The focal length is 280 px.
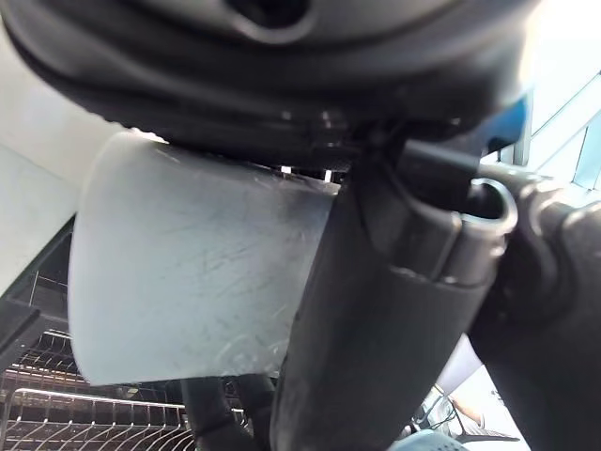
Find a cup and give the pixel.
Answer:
(189, 281)

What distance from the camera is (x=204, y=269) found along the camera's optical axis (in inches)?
2.88

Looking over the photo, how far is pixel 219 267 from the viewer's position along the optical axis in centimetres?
7.4

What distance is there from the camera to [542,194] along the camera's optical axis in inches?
2.52

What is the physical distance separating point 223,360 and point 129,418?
1.254ft

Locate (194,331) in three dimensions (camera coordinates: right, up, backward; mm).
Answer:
(-32, -25, -77)

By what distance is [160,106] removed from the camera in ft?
0.170

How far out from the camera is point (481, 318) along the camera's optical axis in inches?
2.62

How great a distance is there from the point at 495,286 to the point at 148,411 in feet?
1.467

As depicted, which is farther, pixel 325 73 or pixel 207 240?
pixel 207 240

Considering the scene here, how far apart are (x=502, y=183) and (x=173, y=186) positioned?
0.078 metres

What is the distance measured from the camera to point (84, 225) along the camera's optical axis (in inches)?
2.61

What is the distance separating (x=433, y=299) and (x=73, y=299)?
0.082 meters

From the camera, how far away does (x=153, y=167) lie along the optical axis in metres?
0.068

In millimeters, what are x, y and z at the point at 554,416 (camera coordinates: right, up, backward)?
(49, -37, -58)

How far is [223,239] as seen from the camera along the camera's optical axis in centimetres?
7.3

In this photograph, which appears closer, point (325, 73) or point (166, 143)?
point (325, 73)
